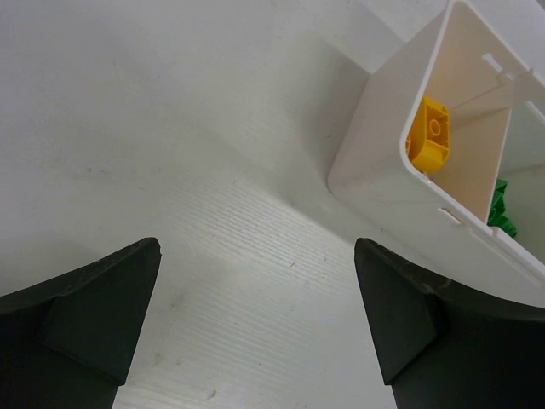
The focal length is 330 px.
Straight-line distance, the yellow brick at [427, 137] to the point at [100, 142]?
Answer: Around 0.236 m.
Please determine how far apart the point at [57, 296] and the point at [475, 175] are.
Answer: Around 0.290 m.
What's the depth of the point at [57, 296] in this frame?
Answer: Around 0.082 m.
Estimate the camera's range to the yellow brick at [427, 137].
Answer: Around 0.262 m.
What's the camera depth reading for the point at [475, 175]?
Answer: Around 0.267 m.
